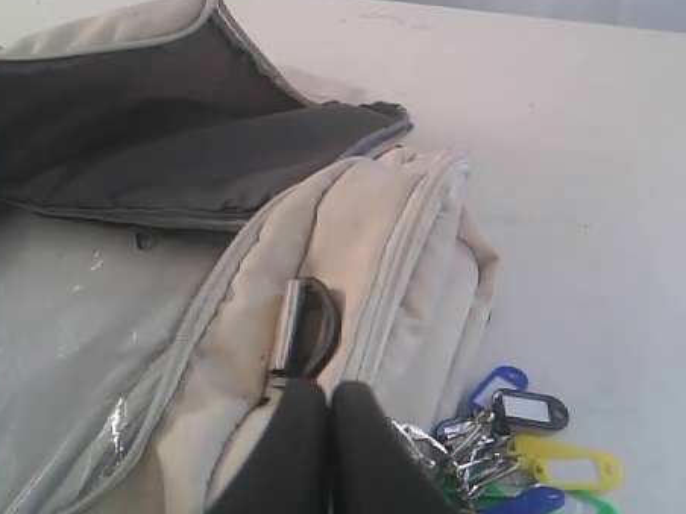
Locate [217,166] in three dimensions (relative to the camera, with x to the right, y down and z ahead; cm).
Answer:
(-7.5, -5.5, 44.6)

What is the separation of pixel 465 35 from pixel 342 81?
125 millimetres

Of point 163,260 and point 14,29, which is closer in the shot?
point 163,260

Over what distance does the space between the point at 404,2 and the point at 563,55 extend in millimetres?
210

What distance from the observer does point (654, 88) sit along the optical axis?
2.034ft

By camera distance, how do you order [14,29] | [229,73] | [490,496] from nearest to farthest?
[490,496] → [229,73] → [14,29]

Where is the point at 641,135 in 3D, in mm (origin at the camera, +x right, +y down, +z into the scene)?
(230, -94, 588)

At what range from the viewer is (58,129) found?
48.5 cm

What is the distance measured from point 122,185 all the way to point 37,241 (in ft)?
0.29

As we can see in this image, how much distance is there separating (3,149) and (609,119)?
0.45 m

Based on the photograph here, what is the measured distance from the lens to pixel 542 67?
64.6 cm

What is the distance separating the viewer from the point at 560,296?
1.639ft

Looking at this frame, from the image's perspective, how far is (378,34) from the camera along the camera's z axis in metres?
0.69

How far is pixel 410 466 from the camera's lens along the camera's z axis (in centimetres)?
9.0

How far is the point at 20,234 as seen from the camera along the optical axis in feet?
1.63

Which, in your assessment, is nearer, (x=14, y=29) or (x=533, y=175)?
(x=533, y=175)

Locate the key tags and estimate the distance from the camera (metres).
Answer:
(542, 478), 0.420 metres

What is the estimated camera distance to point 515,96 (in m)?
0.62
